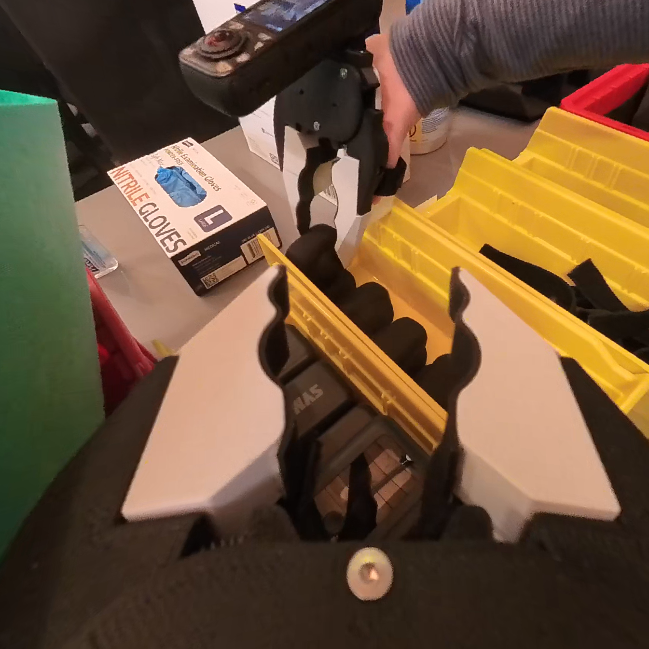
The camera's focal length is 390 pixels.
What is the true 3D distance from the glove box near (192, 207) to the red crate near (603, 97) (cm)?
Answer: 46 cm
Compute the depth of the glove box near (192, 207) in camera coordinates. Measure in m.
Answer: 0.44 m
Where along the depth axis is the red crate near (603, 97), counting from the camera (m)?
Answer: 0.37 m
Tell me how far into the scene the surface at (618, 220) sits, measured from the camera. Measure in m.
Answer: 0.26 m
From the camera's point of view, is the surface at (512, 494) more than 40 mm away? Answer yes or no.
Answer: Yes
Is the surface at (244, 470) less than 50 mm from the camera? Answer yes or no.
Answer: No
